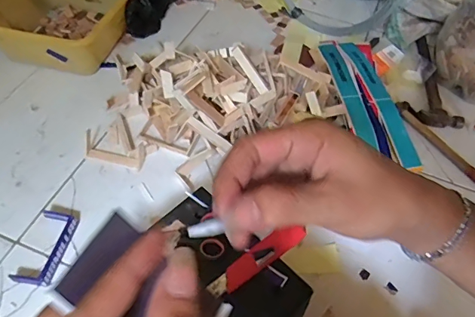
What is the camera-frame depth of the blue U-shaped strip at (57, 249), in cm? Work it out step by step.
Edges: (66, 211), (27, 284)
Physical size parallel to the image plane ~ 12.6 cm
Size in the image = sqrt((66 - 27)**2 + (284 - 211)**2) = 83 px
Focal length ~ 420 px
Distance = focal length * physical size / size in the image = 420 * 12.6 / 83 = 63.8 cm
